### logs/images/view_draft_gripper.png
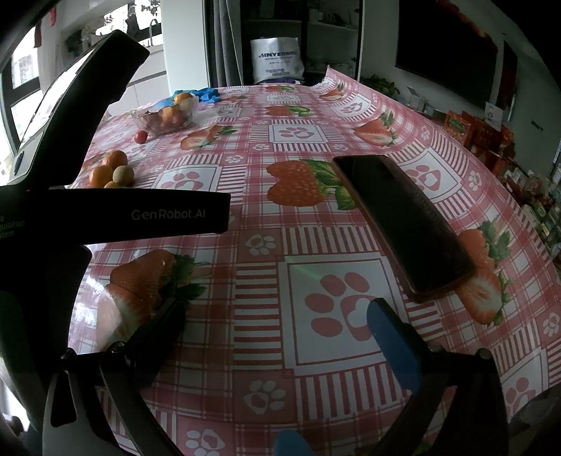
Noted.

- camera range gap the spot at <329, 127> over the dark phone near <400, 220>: 15cm
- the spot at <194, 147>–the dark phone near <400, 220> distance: 25cm
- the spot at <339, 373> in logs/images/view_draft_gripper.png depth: 9cm
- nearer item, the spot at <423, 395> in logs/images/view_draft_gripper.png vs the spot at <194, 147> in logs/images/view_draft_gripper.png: The spot at <423, 395> in logs/images/view_draft_gripper.png
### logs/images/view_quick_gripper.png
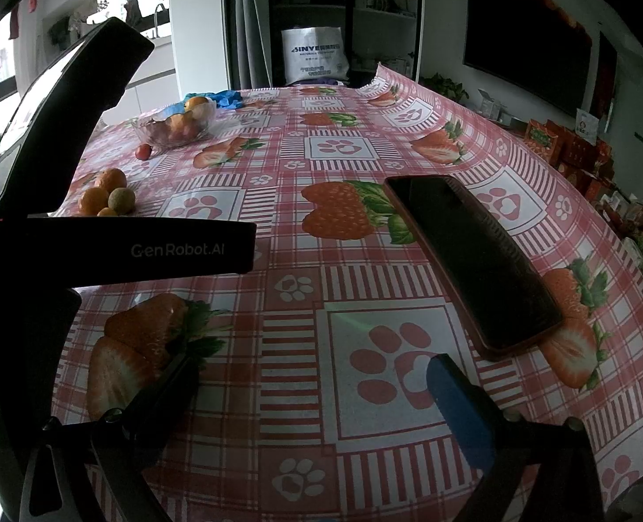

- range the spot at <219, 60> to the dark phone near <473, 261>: 140cm
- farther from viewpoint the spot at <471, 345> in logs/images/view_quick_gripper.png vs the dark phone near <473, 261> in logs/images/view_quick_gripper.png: The dark phone near <473, 261> in logs/images/view_quick_gripper.png
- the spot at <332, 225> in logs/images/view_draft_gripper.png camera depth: 16cm
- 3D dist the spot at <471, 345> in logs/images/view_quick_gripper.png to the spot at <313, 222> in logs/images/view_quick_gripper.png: 12cm
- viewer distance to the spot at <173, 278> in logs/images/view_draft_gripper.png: 13cm
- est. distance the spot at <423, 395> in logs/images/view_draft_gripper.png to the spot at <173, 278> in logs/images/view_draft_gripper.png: 14cm
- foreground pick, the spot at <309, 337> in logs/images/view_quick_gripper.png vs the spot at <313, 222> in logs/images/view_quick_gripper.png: The spot at <309, 337> in logs/images/view_quick_gripper.png
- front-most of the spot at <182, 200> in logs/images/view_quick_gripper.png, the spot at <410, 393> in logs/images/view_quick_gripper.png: The spot at <410, 393> in logs/images/view_quick_gripper.png
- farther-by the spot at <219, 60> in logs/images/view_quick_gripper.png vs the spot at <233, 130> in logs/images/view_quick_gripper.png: 64cm
